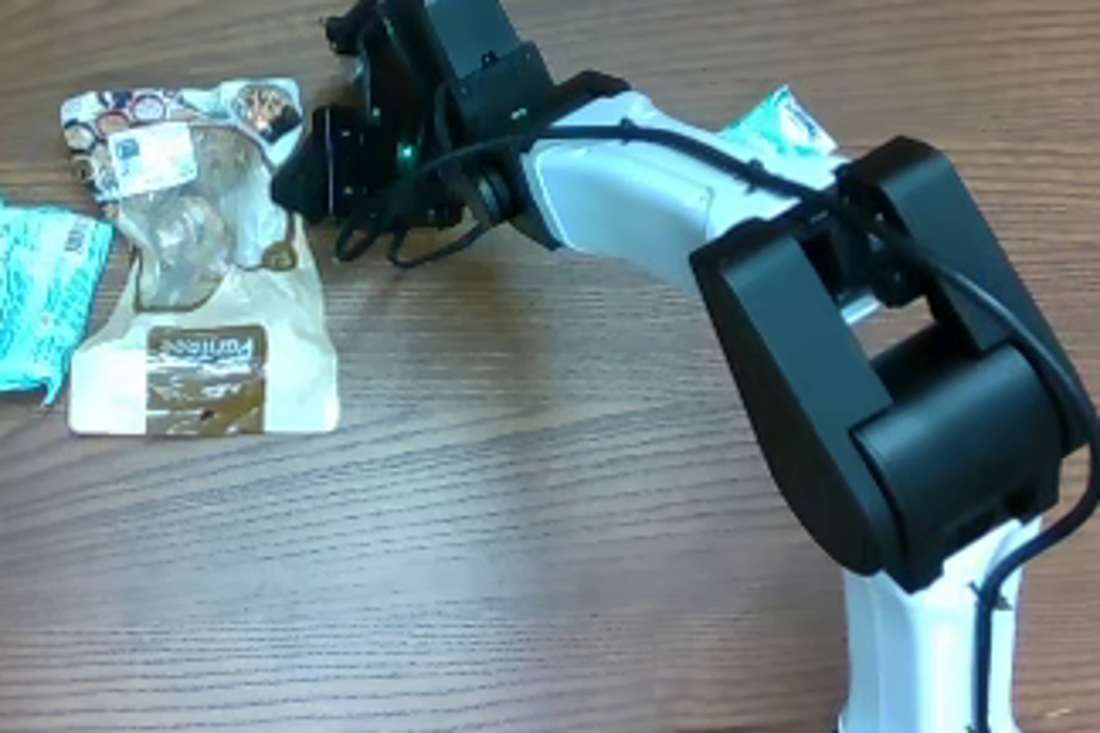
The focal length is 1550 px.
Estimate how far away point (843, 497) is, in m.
0.513
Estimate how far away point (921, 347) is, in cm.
53.4
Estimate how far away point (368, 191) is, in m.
0.863
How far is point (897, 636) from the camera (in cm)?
58.6
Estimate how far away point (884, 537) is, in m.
0.506
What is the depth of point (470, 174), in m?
0.732
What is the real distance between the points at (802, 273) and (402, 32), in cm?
32.0
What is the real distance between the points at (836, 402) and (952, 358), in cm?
4.9
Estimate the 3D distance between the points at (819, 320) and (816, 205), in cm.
4.9
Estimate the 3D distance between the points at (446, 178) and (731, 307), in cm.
31.2
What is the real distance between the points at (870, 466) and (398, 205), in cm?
38.6
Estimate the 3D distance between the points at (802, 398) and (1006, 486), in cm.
8.1
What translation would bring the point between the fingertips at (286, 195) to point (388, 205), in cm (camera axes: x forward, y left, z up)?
-9.4, -5.9, -0.6
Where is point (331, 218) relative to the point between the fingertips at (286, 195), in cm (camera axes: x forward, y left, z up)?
-10.8, -2.7, -1.3
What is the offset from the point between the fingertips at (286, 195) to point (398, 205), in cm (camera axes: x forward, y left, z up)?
-9.8, -6.4, -0.6
